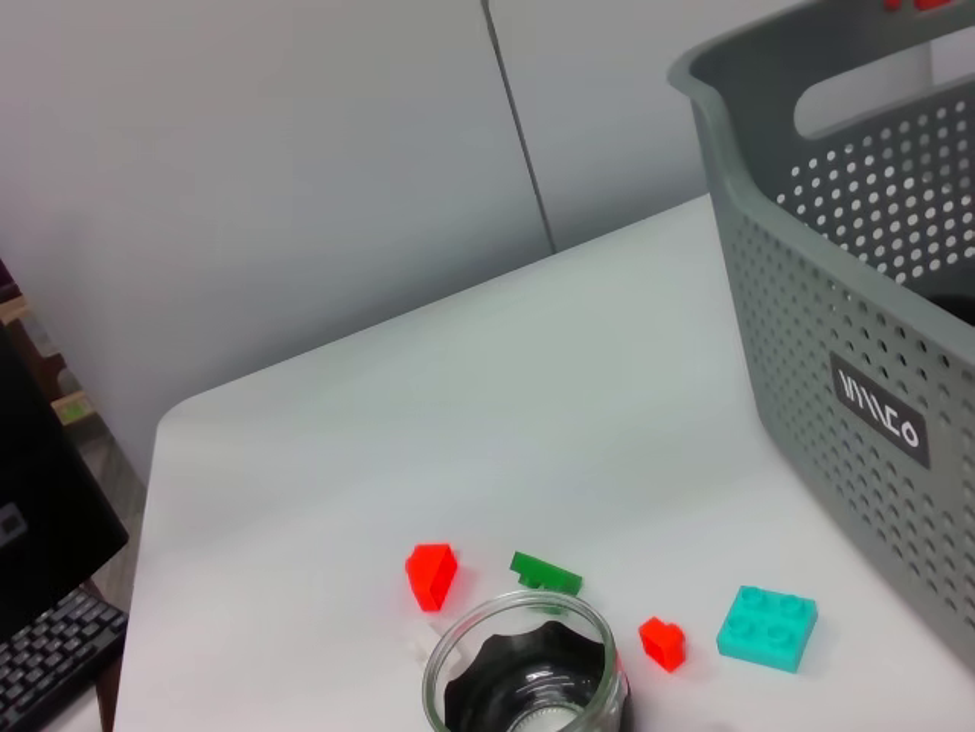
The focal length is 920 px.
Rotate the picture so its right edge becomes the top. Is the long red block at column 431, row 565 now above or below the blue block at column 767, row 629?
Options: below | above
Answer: below
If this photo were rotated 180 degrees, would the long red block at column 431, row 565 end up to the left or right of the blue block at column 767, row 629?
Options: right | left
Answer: right
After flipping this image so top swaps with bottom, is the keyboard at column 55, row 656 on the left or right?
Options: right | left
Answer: left
